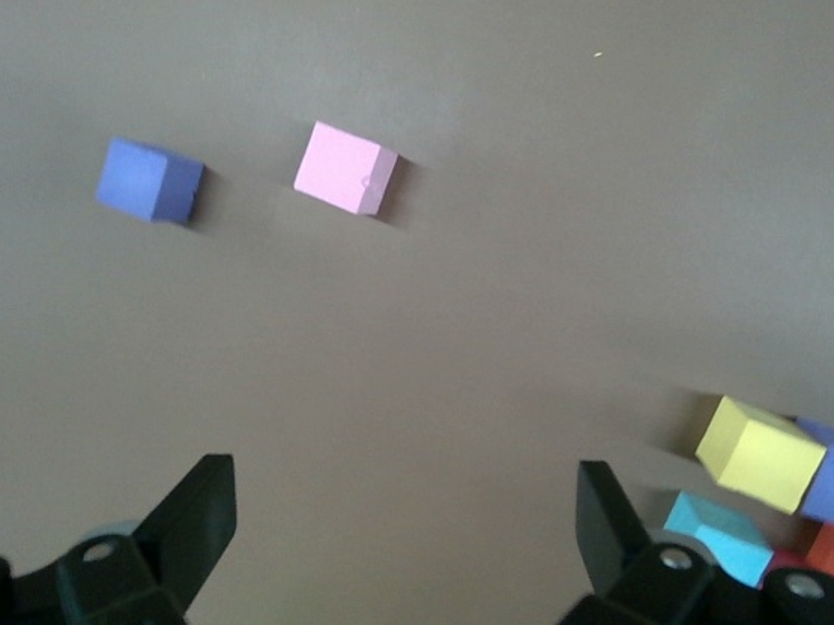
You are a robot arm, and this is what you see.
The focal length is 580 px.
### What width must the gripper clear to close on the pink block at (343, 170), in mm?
75

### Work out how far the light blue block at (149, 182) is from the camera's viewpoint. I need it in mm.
514

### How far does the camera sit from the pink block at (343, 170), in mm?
482

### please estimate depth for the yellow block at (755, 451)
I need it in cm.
45.8

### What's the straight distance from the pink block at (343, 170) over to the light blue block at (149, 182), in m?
0.181

